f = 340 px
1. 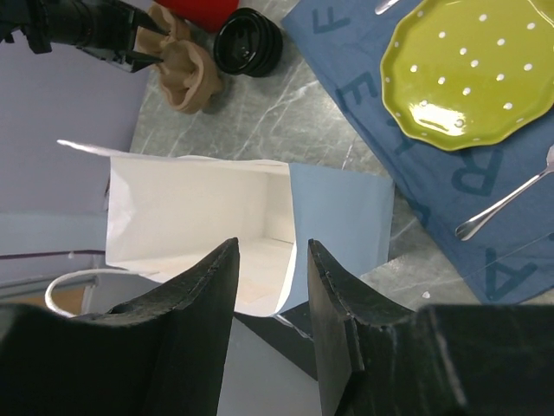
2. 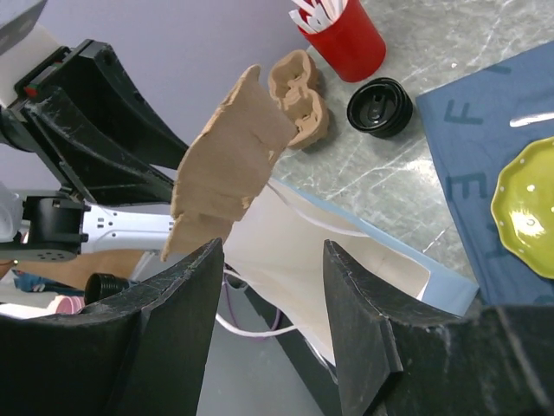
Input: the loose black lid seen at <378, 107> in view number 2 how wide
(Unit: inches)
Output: 4 inches
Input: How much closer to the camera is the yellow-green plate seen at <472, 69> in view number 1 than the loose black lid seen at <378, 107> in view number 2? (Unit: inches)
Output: 7 inches
